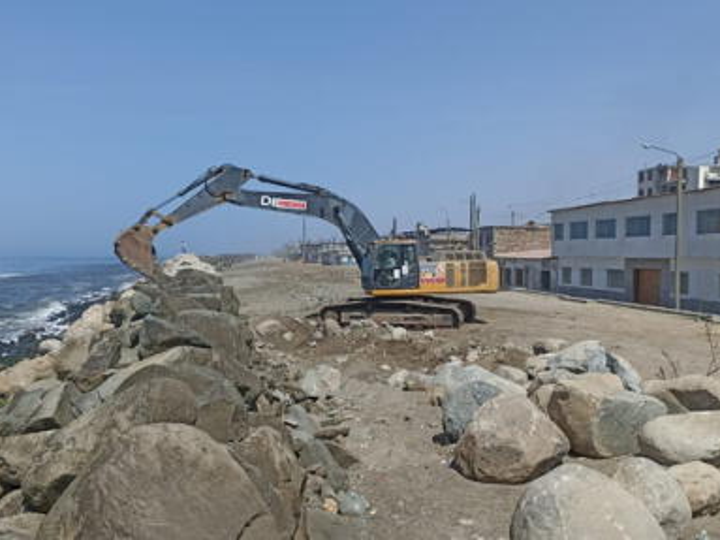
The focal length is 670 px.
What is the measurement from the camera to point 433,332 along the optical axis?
61.4ft

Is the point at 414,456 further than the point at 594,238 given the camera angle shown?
No

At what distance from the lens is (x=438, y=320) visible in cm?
1925

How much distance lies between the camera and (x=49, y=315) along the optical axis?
37.7m

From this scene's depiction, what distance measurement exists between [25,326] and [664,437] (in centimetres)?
3157

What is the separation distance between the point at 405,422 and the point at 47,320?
30544 mm

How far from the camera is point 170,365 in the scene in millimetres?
6663

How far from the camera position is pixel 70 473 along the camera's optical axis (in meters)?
4.71

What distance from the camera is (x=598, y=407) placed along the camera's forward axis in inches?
298

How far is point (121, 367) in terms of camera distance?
8.21m

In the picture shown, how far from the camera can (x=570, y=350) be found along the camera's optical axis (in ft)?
36.8

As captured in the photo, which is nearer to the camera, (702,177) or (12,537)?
(12,537)

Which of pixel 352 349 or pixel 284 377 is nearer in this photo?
pixel 284 377

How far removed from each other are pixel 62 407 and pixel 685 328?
2101cm

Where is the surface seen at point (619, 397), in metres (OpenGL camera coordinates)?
(2.86, -1.42, -7.64)

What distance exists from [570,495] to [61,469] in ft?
12.2

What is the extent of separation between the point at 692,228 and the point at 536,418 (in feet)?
80.0

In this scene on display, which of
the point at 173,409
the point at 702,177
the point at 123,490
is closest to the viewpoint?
the point at 123,490

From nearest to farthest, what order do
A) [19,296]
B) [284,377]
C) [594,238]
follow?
[284,377] → [594,238] → [19,296]

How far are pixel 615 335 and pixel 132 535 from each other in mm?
18523

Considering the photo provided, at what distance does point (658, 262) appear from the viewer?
3020cm

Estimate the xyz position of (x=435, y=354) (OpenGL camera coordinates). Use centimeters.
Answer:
(157, -179, -1429)

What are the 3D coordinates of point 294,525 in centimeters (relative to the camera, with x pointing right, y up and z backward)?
(-50, -191, -497)
